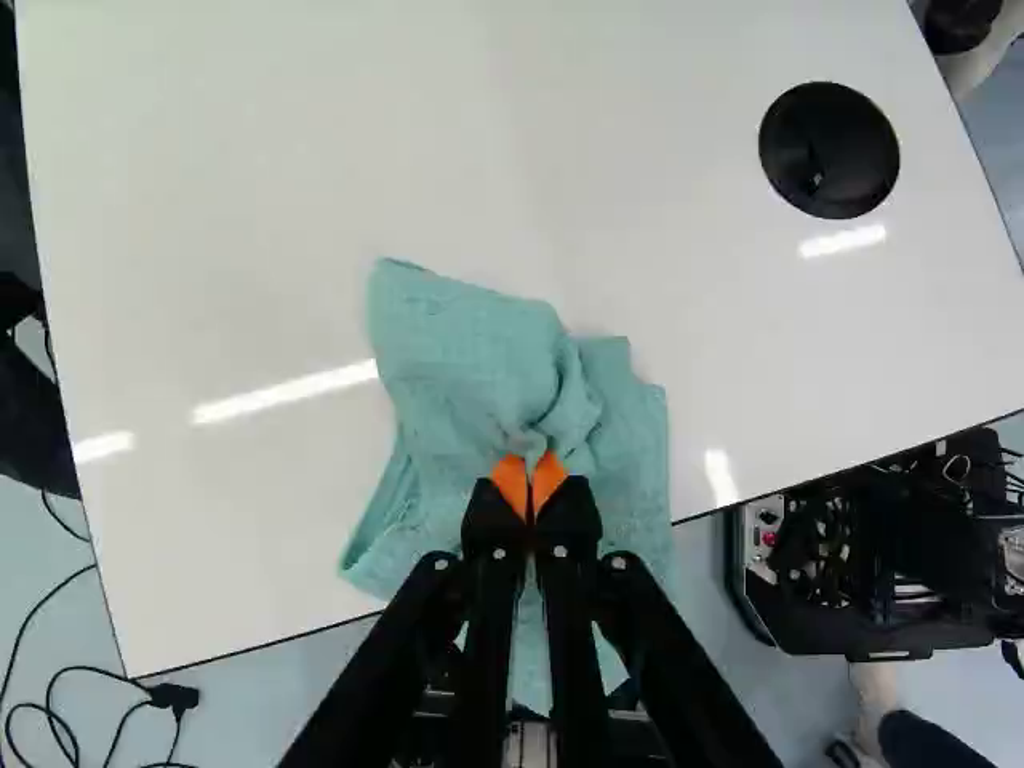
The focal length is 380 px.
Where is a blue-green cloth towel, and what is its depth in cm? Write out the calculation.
Position in the image: (485, 376)
Opposite edges: (398, 428), (667, 424)
Size in pixels = sqrt((667 - 398)^2 + (428 - 424)^2) = 269 px
True size ≈ 14.7 cm
Depth = focal length * true size / size in pixels = 380 * 14.7 / 269 = 20.8 cm
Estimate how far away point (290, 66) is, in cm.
23.4
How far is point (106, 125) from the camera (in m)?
0.231
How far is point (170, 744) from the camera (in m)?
0.978
